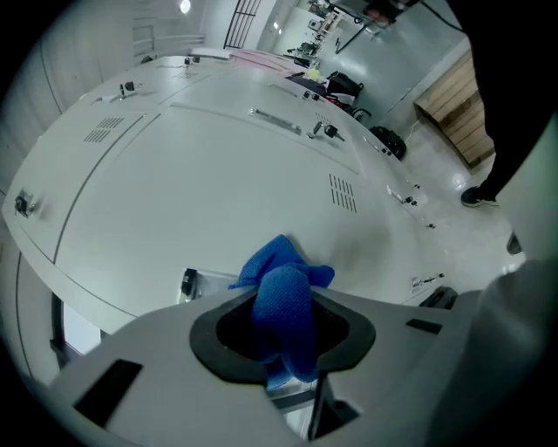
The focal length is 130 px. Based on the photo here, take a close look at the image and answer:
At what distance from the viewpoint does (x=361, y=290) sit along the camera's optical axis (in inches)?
6.72

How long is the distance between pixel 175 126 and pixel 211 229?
0.179 meters

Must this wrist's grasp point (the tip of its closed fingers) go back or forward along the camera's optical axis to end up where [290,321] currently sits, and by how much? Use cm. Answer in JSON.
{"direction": "back", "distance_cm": 4.1}

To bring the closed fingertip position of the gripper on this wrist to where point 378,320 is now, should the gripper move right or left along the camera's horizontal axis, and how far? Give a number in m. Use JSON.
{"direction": "right", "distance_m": 0.043}

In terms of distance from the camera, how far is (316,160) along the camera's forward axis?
9.16 inches

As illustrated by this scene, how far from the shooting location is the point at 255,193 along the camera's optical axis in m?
0.155

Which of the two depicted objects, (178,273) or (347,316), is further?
(178,273)

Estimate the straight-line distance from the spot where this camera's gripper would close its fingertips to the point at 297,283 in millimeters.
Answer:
26

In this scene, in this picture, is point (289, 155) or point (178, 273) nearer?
point (178, 273)

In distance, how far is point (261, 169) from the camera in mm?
172

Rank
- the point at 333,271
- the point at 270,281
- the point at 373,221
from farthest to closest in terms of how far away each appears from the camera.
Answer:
the point at 373,221, the point at 333,271, the point at 270,281

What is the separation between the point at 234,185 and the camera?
14.8cm

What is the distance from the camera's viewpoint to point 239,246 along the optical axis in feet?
0.414

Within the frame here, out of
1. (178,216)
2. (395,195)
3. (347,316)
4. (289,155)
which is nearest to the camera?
(347,316)

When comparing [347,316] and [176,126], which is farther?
[176,126]

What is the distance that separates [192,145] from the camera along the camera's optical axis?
0.470 ft

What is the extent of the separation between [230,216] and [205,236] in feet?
0.107

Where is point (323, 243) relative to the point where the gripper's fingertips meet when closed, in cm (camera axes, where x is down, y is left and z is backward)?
(-2.5, -5.1, -6.0)

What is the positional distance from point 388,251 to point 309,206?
22.3 centimetres

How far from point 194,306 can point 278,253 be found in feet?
0.279

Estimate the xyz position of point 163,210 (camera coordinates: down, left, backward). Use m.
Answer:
(-0.011, 0.116, -0.106)

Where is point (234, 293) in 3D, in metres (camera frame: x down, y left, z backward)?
(0.054, 0.033, -0.088)

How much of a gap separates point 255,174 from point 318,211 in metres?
0.103

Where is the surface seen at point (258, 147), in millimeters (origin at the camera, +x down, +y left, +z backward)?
(-115, 32, -186)

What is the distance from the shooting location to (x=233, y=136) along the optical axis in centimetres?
17.5

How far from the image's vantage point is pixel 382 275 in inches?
8.07

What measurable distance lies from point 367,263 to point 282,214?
0.171m
